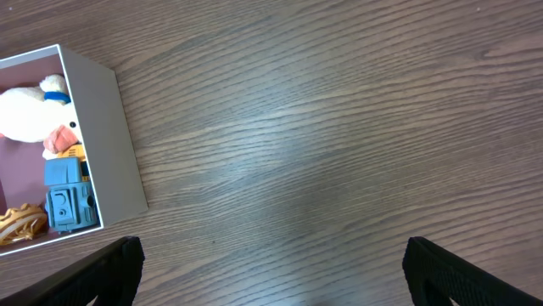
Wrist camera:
Prompt: Along the line the hand is pointing, how far ahead of the fingertips does the blue toy lie? [centimeters] No need to be exact.
Response: 17 cm.

Prompt: Looking at the image, how far left or right of the fingertips is the blue toy? [centimeters] No need to be exact.
Response: I'd say 21 cm left.

